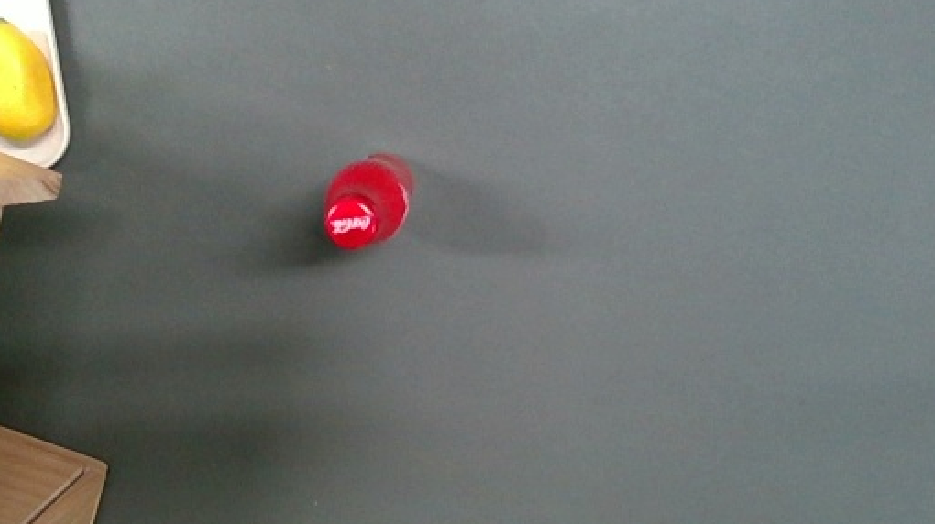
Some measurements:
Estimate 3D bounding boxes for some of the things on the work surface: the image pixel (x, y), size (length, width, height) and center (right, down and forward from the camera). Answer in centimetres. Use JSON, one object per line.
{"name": "red bottle", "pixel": [367, 202], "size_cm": [4.3, 4.1, 19.3], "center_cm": [-5.9, -5.0, 46.3]}

